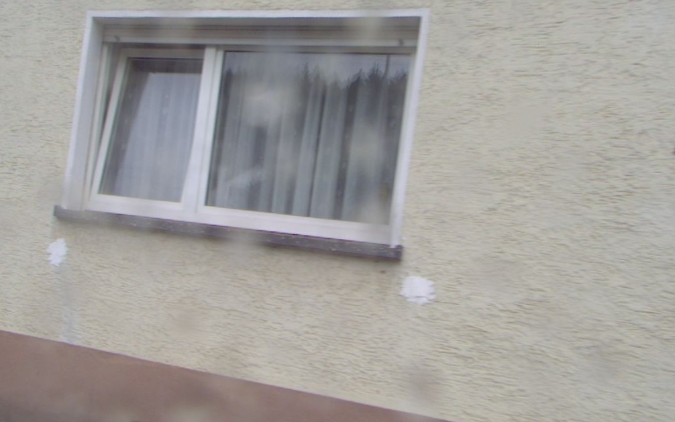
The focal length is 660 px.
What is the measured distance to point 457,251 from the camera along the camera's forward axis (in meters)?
3.88

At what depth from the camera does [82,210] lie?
4.86m

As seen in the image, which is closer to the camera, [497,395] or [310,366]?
[497,395]

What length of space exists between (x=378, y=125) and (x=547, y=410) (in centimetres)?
214

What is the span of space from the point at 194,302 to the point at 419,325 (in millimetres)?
1496

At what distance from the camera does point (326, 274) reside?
4.09 metres

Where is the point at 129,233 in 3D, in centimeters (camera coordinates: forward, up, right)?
(452, -15, -144)

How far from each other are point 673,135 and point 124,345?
356 cm

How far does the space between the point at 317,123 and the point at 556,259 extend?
6.29ft

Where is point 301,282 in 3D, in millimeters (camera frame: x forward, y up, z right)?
(4142, -434, -229)

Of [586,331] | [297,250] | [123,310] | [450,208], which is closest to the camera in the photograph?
[586,331]

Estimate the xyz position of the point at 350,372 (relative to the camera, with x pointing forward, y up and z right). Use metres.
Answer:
(3.96, -0.94, 0.08)

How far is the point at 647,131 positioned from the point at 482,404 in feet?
5.50

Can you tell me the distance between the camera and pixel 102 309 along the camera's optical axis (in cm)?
451

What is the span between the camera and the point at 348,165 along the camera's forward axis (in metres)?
4.73

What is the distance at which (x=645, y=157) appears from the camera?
366 centimetres

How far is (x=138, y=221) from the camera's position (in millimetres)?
4473

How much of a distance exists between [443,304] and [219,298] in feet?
4.77

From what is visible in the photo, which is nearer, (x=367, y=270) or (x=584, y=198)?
(x=584, y=198)

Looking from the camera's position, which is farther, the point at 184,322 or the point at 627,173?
the point at 184,322

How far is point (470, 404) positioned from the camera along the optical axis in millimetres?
3725

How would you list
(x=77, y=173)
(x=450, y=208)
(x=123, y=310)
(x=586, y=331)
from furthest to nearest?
(x=77, y=173)
(x=123, y=310)
(x=450, y=208)
(x=586, y=331)

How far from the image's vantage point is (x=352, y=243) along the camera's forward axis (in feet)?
14.0
